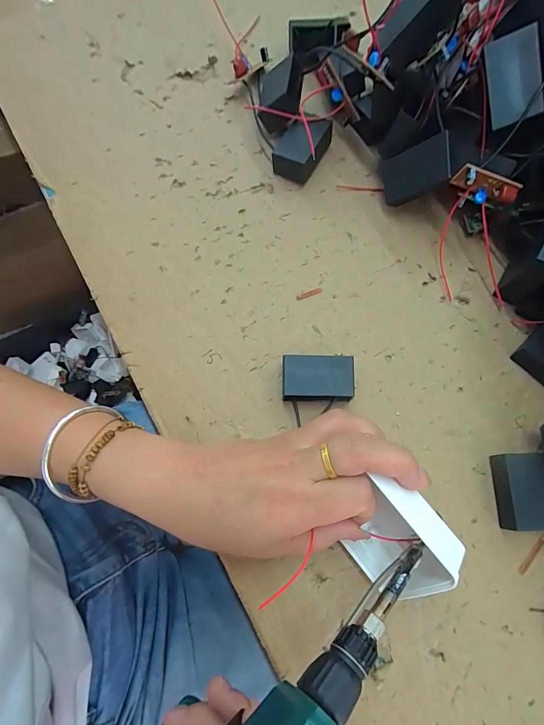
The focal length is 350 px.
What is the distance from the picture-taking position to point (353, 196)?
0.304m

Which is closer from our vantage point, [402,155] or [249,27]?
[402,155]

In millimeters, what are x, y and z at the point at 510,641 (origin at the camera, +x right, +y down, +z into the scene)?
(147, 172, 186)

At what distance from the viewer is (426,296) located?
27.2 centimetres

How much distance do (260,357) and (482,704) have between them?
0.844 ft

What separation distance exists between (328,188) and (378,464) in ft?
0.770

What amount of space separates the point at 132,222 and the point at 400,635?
1.138 feet

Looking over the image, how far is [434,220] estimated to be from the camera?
29.6 cm

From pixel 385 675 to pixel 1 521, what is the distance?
0.255m

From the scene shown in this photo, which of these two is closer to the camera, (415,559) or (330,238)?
(415,559)

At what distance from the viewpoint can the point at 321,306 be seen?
26.9 cm

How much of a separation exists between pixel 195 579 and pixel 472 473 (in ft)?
1.057

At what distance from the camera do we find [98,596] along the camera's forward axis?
27.0 centimetres

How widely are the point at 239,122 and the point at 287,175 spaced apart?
0.068 metres

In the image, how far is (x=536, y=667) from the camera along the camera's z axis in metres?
0.180

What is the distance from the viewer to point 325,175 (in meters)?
0.311

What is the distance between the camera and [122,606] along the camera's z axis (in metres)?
0.291

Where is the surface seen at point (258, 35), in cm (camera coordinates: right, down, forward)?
(-1.1, -29.3, 37.6)

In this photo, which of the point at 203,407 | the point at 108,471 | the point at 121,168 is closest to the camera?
the point at 108,471

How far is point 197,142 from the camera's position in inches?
12.79

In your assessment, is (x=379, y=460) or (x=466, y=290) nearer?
(x=379, y=460)

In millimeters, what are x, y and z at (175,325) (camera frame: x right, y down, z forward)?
(-69, -23, 262)

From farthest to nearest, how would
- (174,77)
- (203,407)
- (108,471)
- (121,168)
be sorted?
1. (174,77)
2. (121,168)
3. (203,407)
4. (108,471)
